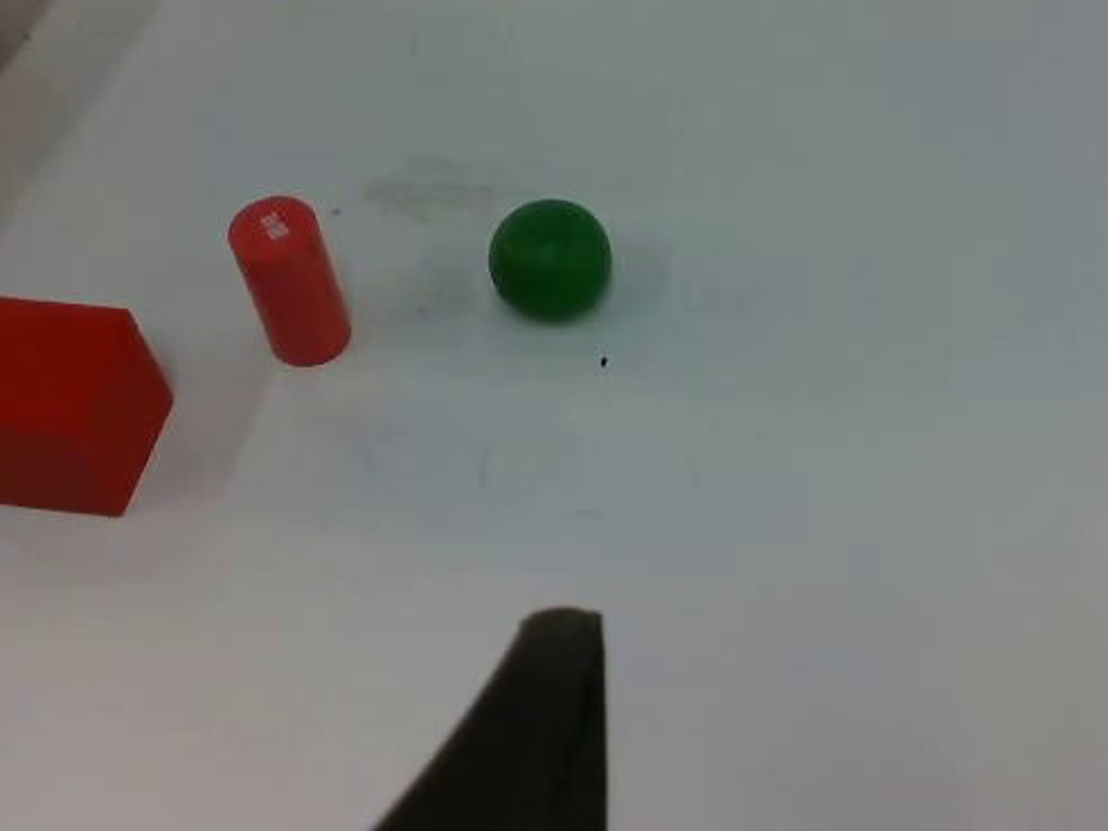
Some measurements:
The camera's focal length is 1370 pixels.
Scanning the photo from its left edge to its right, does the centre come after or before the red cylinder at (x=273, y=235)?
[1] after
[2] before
1
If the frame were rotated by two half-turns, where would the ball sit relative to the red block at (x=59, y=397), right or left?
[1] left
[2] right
2
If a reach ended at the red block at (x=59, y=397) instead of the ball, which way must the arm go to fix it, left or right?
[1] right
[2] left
1
